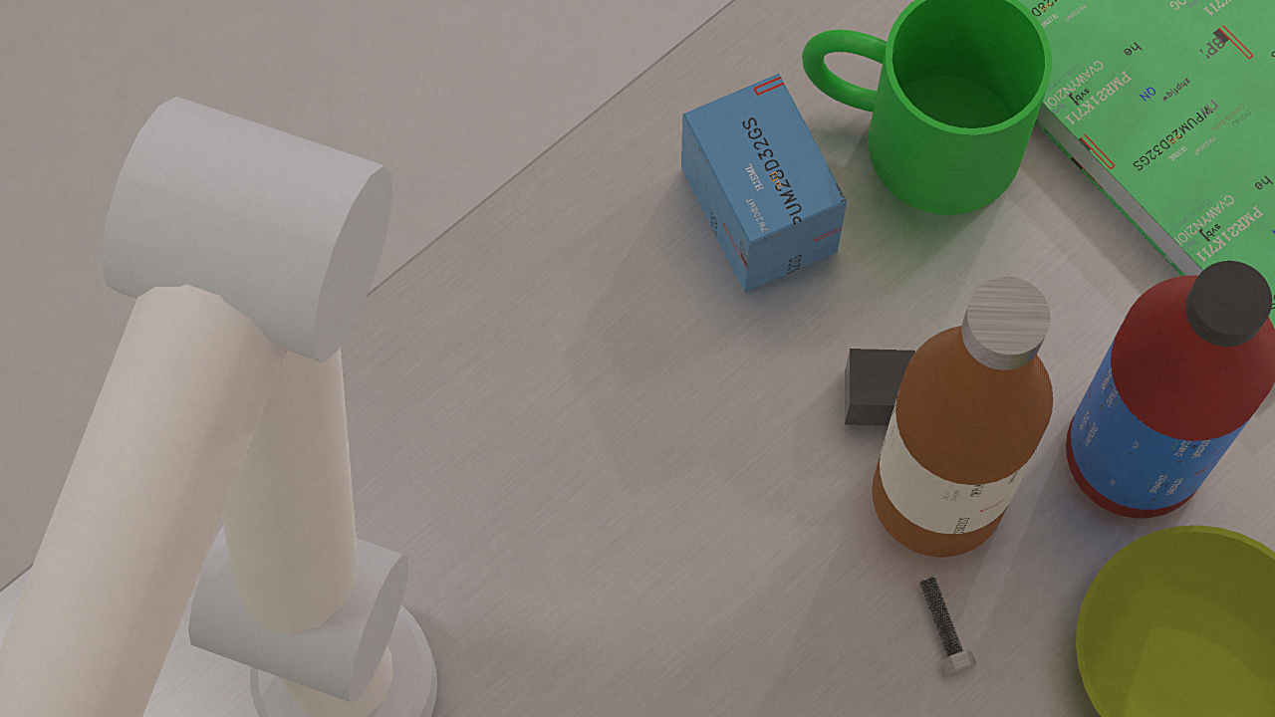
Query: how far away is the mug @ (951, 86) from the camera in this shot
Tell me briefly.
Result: The mug @ (951, 86) sits about 1.188 m away.
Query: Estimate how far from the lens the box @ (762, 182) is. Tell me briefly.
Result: 1.110 m.
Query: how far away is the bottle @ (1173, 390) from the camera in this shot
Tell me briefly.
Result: Maybe 0.985 m.
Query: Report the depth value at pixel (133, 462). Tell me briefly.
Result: Estimated at 0.702 m.
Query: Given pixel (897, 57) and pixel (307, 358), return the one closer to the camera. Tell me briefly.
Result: Pixel (307, 358) is closer to the camera.
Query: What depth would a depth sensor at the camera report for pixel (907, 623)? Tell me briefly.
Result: The depth is 1.108 m.
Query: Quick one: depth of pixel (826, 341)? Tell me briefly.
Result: Close to 1.151 m.
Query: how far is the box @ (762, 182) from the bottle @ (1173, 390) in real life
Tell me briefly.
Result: About 0.218 m.
